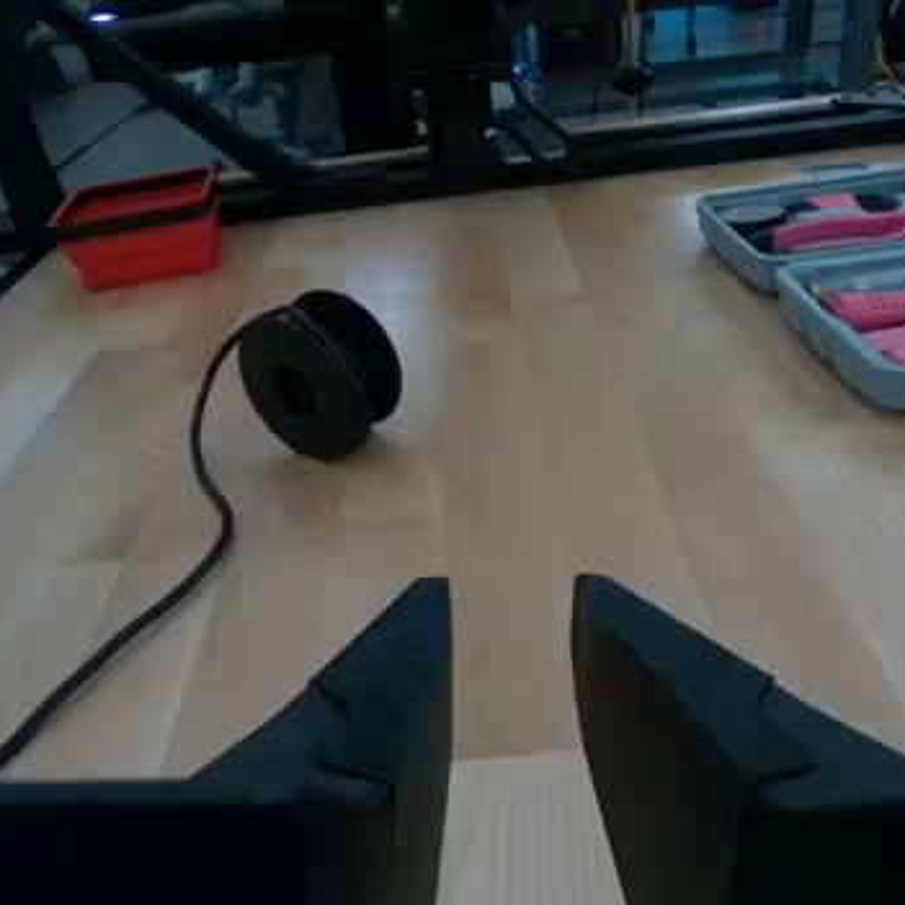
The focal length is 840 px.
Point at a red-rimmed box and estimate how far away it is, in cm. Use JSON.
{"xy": [132, 228], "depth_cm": 59.1}
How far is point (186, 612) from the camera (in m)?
0.31
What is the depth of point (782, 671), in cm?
25.3
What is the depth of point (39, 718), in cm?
27.1
